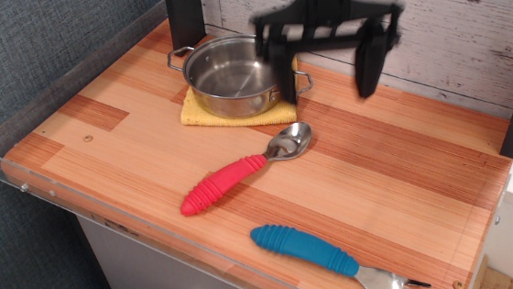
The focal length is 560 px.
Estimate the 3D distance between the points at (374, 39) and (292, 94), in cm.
6.9
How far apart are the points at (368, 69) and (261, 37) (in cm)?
7.9
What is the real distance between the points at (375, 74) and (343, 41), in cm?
3.4
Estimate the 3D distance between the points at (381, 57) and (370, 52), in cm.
0.9
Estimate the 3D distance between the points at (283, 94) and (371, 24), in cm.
7.8
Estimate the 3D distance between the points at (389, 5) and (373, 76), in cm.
5.0
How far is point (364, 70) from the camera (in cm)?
40.2
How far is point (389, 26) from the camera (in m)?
0.39
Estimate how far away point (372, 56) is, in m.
0.39
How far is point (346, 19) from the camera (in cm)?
36.8
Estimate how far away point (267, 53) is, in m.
0.39
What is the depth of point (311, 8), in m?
0.36
